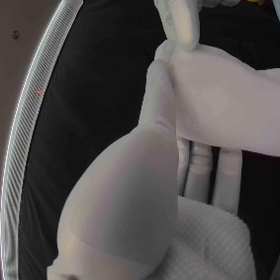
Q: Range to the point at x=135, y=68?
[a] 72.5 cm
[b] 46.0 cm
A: a
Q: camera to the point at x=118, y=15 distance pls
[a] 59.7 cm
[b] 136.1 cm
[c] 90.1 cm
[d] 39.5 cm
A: c
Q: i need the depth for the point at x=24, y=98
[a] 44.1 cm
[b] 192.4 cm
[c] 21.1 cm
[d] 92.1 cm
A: d
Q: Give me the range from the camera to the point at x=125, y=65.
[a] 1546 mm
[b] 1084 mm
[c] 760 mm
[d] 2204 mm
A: c
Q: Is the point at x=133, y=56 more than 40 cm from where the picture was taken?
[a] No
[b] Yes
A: b
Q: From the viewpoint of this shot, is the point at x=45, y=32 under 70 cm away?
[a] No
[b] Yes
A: a
